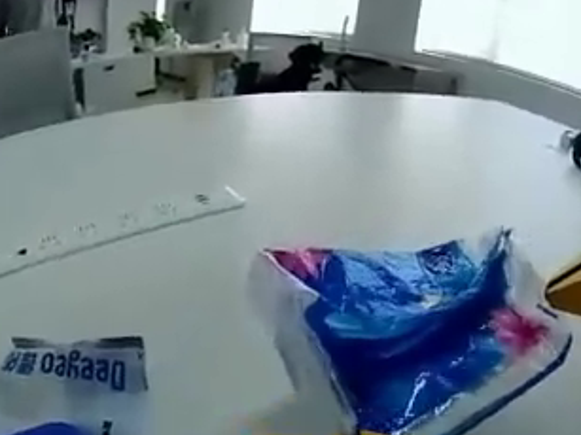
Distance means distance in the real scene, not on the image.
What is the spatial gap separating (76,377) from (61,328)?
2.62 inches

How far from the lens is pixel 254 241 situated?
354 mm

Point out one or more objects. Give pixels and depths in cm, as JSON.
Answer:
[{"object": "blue plastic pack", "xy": [419, 330], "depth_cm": 14.1}, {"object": "white table", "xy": [320, 171], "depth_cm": 52.3}, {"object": "white power strip", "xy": [103, 233], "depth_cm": 35.5}]

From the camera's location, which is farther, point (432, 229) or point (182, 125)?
point (182, 125)

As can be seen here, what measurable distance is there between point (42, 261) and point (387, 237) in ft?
1.060

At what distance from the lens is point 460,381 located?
0.133m

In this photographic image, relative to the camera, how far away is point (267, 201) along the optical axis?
43.0cm

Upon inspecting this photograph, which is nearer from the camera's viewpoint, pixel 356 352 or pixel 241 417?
pixel 356 352

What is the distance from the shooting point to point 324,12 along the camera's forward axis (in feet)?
10.374

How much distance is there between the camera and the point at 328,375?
125 mm

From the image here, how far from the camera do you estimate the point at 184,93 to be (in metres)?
4.287

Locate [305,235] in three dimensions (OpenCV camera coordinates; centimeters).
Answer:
(1.4, 1.6, 36.8)

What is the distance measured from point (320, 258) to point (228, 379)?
0.101m

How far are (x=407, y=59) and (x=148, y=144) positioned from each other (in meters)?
2.378

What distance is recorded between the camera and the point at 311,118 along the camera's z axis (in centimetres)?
80.8

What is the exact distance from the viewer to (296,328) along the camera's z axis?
0.138 meters

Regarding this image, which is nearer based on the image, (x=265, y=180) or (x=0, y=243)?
(x=0, y=243)

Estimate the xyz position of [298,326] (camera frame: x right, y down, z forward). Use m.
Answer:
(0.002, 0.038, 0.137)
